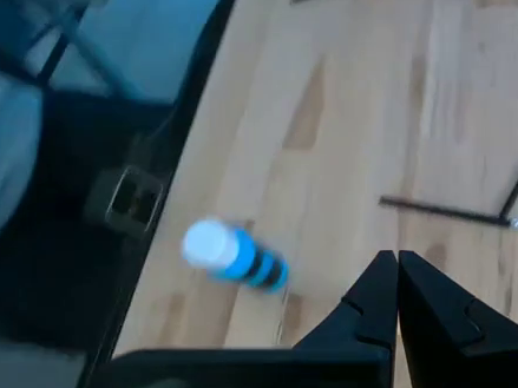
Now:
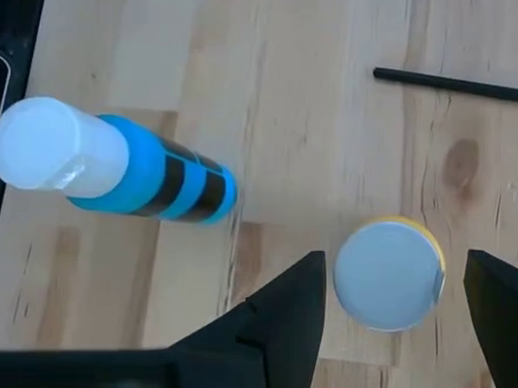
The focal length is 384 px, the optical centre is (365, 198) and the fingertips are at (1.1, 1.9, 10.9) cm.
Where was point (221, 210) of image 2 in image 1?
[277, 284]
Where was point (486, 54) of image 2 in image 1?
[452, 188]
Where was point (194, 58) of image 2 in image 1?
[268, 187]
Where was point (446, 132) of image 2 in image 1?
[425, 238]
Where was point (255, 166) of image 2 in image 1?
[301, 257]
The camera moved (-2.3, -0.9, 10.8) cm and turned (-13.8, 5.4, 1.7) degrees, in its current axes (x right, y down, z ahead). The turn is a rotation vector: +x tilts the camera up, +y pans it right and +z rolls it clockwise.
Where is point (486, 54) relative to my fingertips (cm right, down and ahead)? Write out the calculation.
Same point in image 1: (452, 188)
Lens distortion: small
With the camera's turn undone = (452, 188) rotated by (13.8, -5.4, -1.7) degrees = (415, 92)
Shift in x = 415 - 486 = -71 px
Pixels from centre = 415 - 365 = 50 px
Depth = (focal length * move right - pixels from centre * move ahead) / shift = (384 * (-2.3) - 50 * 10.8) / (-71) = (-883.2 - 540) / (-71) = -1423.2 / (-71) = 20.0 cm
Right of the camera = (x - centre x) * depth / focal length = (486 - 365) * 20.0 / 384 = 6.3 cm
Down from the camera = (y - centre y) * depth / focal length = (54 - 198) * 20.0 / 384 = -7.5 cm
From the fingertips = (right, down, depth) - fingertips = (6.3, -7.5, 20.0) - (1.1, 1.9, 10.9) = (5.2, -9.4, 9.1) cm
If I closed now, would that point be between the fingertips? no
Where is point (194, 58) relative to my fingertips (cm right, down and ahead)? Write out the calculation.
Same point in image 1: (268, 187)
Lens distortion: small
With the camera's turn undone = (268, 187) rotated by (13.8, -5.4, -1.7) degrees = (222, 94)
Shift in y = 94 - 58 = 36 px
Pixels from centre = 94 - 198 = -104 px
Depth = (focal length * move down - pixels from centre * move ahead) / shift = (384 * (-0.9) - (-104) * 10.8) / 36 = (-345.6 - (-1123.2)) / 36 = 777.6 / 36 = 21.6 cm
Right of the camera = (x - centre x) * depth / focal length = (194 - 365) * 21.6 / 384 = -9.6 cm
Down from the camera = (y - centre y) * depth / focal length = (58 - 198) * 21.6 / 384 = -7.9 cm
From the fingertips = (right, down, depth) - fingertips = (-9.6, -7.9, 21.6) - (1.1, 1.9, 10.9) = (-10.7, -9.8, 10.7) cm
If I closed now, would that point be between the fingertips? no
